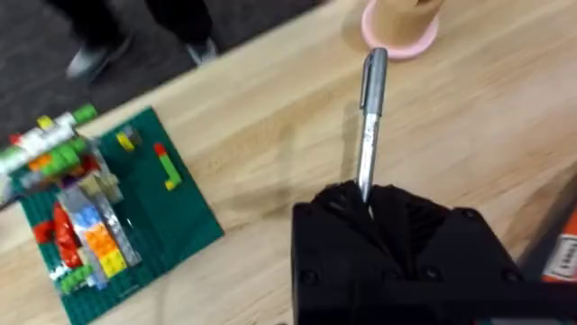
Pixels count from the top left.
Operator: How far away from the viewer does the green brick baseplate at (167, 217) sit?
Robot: That's 32.3 cm.
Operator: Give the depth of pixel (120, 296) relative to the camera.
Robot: That's 30.9 cm.
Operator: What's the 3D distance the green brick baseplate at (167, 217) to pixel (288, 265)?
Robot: Best guess: 12.8 cm.
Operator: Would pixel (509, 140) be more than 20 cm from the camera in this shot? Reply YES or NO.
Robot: YES
